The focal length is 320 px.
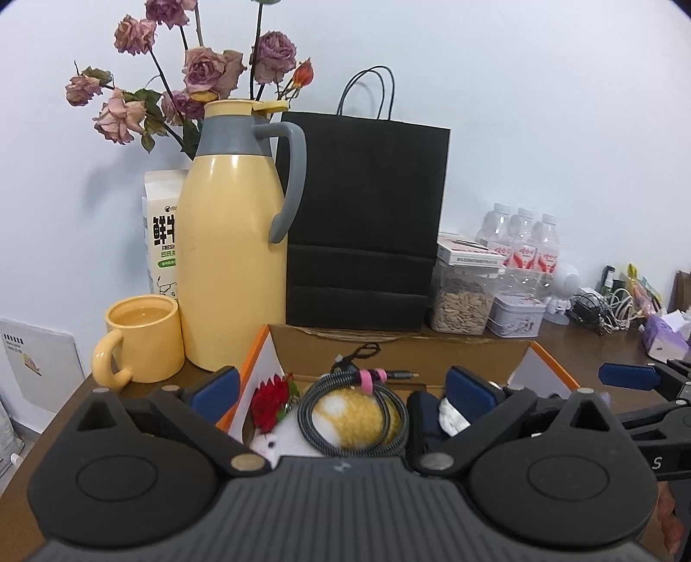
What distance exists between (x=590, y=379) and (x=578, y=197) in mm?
431

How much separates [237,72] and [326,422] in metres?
0.398

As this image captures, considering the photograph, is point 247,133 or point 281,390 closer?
point 281,390

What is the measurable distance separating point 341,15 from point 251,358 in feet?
1.950

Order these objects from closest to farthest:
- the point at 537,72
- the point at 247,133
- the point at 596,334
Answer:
the point at 247,133 < the point at 537,72 < the point at 596,334

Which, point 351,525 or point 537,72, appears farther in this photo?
point 537,72

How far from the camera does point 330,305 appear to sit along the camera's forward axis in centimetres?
50.6

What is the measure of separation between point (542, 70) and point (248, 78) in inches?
23.99

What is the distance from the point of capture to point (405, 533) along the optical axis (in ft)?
0.133

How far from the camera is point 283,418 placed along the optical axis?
0.795ft

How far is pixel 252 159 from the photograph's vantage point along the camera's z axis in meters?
0.315

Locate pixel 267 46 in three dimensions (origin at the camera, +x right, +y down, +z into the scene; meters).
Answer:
(-0.094, -0.297, 0.307)

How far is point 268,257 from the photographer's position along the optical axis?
0.345m

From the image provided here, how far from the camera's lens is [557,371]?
0.976 ft

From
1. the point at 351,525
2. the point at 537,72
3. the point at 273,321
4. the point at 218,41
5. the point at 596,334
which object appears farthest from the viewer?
the point at 596,334

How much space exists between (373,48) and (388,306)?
0.466m

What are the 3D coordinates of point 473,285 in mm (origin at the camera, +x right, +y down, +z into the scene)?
(208, -6, 495)

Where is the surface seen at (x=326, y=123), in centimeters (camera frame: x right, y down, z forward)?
(-2.6, -24.1, 43.1)

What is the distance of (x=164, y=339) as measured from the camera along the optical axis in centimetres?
32.3

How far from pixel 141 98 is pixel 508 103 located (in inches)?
25.73

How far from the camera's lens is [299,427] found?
0.223 m

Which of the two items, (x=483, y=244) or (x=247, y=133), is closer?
(x=247, y=133)

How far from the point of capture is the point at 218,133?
30.0 centimetres
